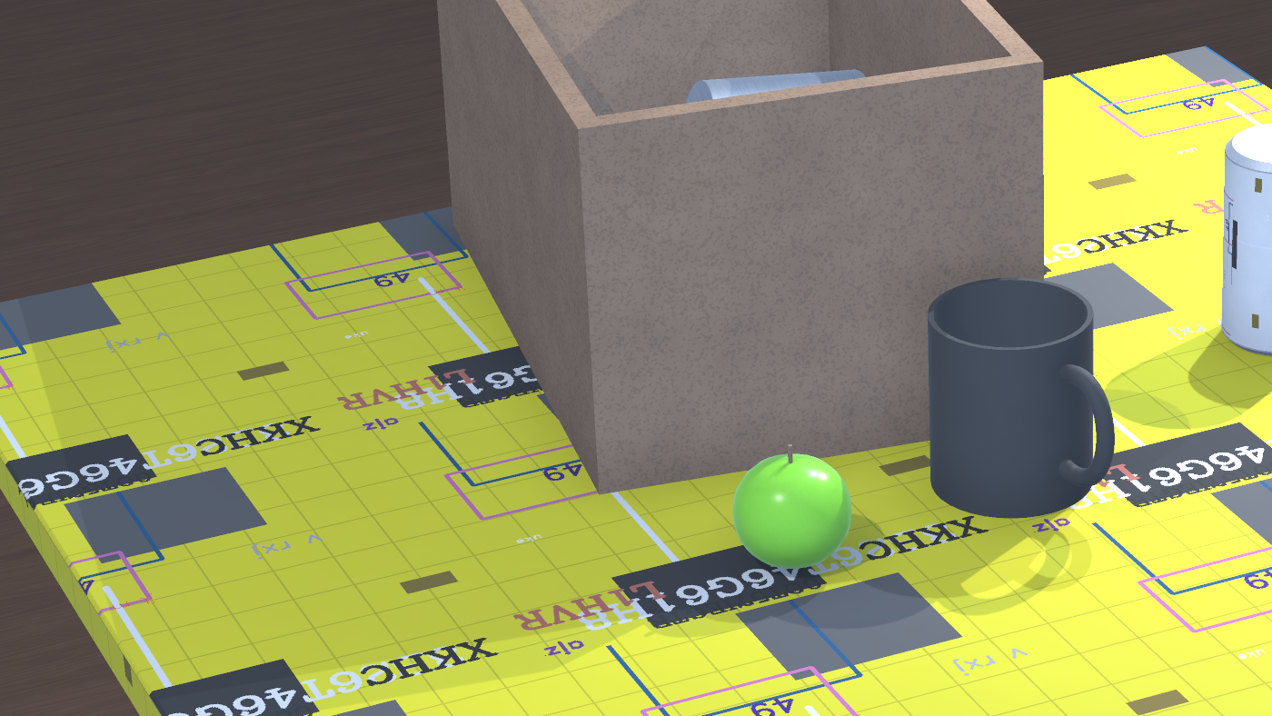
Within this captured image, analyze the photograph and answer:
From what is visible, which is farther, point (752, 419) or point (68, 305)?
point (68, 305)

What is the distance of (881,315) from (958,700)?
287mm

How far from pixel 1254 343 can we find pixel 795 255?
31.0cm

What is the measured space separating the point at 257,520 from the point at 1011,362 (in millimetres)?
425

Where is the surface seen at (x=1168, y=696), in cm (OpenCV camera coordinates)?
(26.7, 16.9, 207.9)

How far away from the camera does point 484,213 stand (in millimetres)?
2512

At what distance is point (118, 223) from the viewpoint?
14.501ft

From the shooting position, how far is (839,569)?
2.210m

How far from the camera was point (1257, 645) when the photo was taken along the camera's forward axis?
211.9cm

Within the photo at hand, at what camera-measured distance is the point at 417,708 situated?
82.78 inches

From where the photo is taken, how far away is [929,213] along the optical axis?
227.4 cm

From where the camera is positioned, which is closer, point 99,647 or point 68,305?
point 99,647

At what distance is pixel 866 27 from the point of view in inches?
99.87

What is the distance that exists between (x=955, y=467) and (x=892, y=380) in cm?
8.2

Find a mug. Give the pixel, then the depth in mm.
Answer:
(1015, 399), 2219 mm

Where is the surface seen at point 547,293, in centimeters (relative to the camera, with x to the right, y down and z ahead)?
(-5.0, -3.7, 235.5)

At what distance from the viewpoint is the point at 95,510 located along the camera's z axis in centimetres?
230.9

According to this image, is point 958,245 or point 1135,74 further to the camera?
point 1135,74
